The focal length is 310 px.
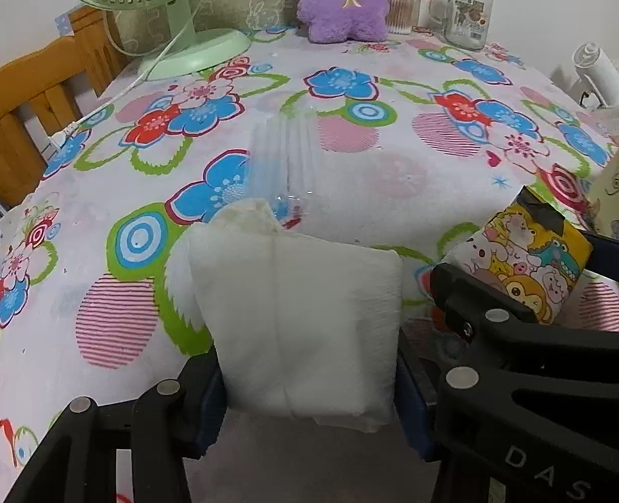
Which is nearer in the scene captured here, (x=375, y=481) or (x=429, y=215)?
(x=375, y=481)

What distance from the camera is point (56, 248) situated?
172 millimetres

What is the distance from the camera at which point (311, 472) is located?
0.10 m

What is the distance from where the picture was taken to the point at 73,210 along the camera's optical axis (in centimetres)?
19.3

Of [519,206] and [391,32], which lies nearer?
[519,206]

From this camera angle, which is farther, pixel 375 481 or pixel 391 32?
pixel 391 32

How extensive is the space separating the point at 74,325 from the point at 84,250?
0.181 feet

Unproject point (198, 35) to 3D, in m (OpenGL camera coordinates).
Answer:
(-0.171, 0.331, -0.375)

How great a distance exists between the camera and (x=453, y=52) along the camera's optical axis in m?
0.37

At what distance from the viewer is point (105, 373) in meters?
0.12

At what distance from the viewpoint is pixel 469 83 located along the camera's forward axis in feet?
0.97

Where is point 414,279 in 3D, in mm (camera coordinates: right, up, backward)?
(53, -14, -152)

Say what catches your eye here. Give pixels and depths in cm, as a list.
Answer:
- white tissue pack (300, 325): 8.7 cm

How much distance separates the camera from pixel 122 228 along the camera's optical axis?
179 millimetres

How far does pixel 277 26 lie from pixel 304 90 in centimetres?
30.8

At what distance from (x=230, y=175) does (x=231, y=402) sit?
0.15 metres

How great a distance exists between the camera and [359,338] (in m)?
0.09
